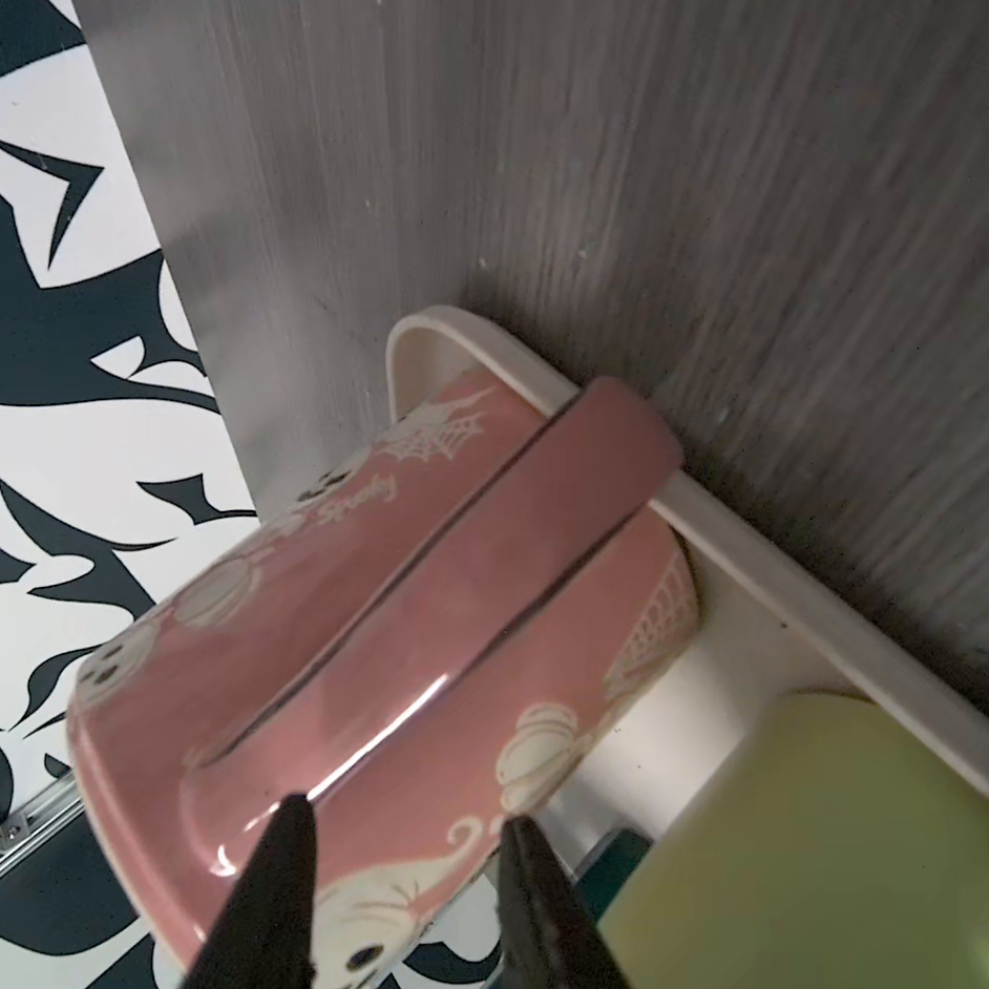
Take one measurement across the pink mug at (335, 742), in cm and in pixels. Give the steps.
Actual size ≈ 10.3 cm
Edge pixels: (132, 897), (644, 508)
Apparent size = √((644 - 132)² + (897 - 508)²) = 643 px
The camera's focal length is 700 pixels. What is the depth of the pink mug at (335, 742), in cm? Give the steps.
Depth = focal length · actual size / apparent size = 700 · 10.3 / 643 = 11.2 cm
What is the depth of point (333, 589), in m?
0.13
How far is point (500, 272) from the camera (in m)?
0.16
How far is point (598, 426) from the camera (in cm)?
12.3
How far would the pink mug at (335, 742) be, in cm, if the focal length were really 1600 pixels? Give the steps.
Depth = focal length · actual size / apparent size = 1600 · 10.3 / 643 = 25.6 cm
